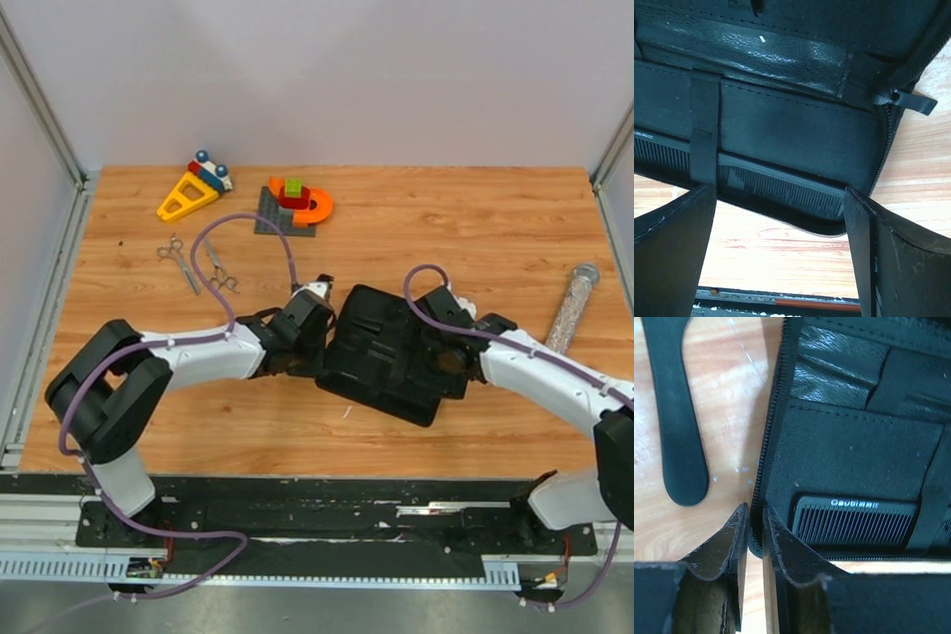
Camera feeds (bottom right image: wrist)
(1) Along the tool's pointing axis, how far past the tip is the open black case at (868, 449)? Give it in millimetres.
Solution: Close to 27 mm.
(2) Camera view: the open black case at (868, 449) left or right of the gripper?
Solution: My answer: right.
